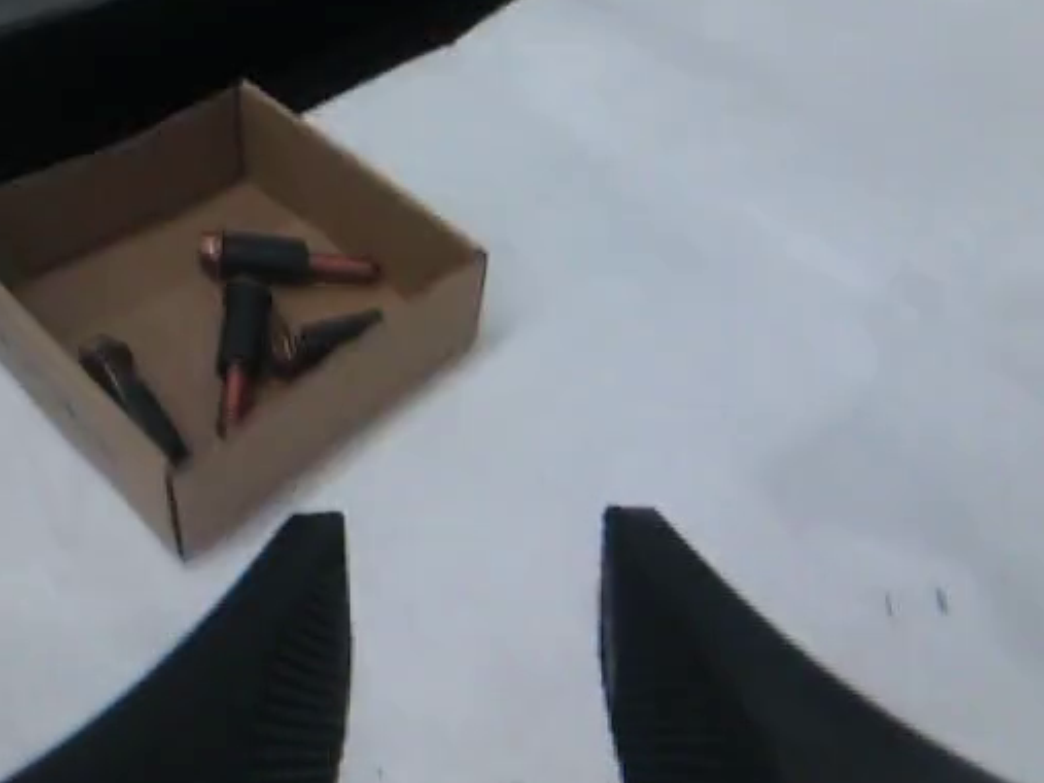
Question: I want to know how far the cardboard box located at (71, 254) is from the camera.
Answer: 434 mm

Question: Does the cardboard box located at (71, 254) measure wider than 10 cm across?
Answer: yes

